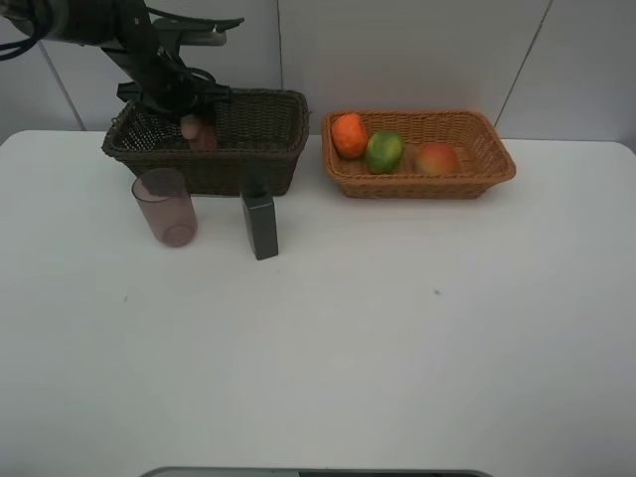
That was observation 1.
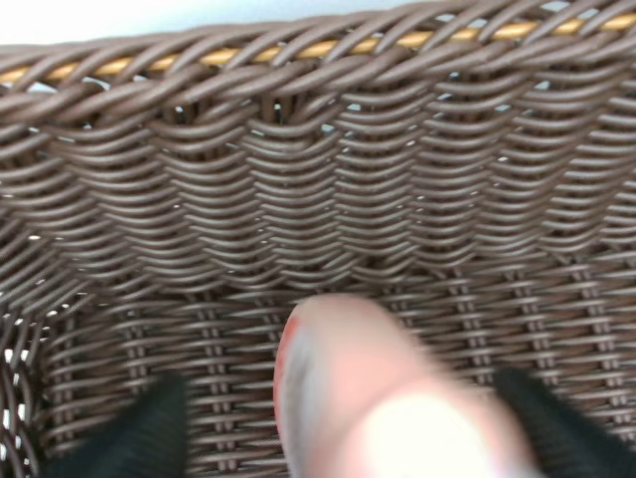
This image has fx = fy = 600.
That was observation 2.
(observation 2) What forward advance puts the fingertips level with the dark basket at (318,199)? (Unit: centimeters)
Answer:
The dark basket at (318,199) is 5.0 cm ahead.
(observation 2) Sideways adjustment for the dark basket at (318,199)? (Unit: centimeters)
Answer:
Something like 0.4 cm left.
